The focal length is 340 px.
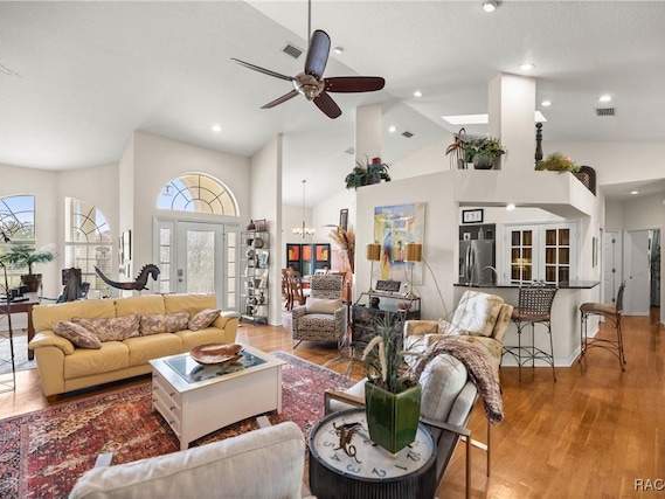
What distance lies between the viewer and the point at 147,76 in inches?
175

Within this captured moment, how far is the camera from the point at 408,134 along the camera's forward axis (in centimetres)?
703

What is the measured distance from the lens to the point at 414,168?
315 inches

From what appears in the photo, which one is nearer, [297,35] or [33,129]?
[297,35]

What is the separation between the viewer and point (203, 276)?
22.3ft

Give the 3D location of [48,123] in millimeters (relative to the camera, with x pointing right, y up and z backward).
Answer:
(-3941, 1758, -4930)

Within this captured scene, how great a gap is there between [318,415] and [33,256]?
524 cm

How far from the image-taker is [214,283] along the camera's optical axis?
22.7ft

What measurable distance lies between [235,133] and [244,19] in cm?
256

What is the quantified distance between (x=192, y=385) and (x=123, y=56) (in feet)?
12.5

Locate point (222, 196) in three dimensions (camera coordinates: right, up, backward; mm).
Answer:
(-2224, 1073, -7059)

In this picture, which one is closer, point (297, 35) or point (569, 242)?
point (297, 35)

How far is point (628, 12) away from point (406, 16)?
1.79 meters

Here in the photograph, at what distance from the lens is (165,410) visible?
2.81 metres

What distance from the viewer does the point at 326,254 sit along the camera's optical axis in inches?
413

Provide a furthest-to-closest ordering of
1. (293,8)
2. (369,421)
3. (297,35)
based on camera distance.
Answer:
(297,35) > (293,8) > (369,421)

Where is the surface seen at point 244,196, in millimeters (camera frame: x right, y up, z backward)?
(-1814, 1098, -7205)

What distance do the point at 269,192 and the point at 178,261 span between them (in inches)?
82.7

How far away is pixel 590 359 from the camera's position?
4.46 m

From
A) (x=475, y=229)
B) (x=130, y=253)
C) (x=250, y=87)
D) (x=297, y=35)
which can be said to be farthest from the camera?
(x=475, y=229)

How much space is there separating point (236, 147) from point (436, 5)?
15.4 feet

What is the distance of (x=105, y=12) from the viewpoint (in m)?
3.44

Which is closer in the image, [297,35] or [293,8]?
[293,8]
